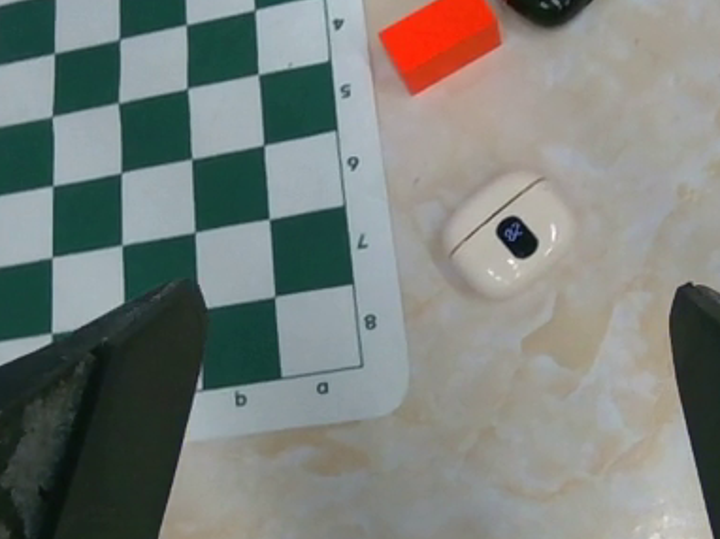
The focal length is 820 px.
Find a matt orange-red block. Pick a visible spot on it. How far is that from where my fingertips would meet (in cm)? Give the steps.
Where the fingertips would meet: pixel (429, 307), depth ~ 14.9 cm
Matt orange-red block: pixel (447, 32), depth ~ 36.5 cm
Forward = object depth - fingertip depth = 36.5 - 14.9 = 21.6 cm
Right of the fingertips ~ 0.8 cm
Down from the fingertips ~ -9.5 cm
Total distance = sqrt(forward**2 + right**2 + down**2) = sqrt(21.6**2 + 0.8**2 + (-9.5)**2) = 23.6 cm
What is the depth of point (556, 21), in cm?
37.3
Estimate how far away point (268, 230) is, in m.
0.380
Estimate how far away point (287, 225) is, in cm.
37.9
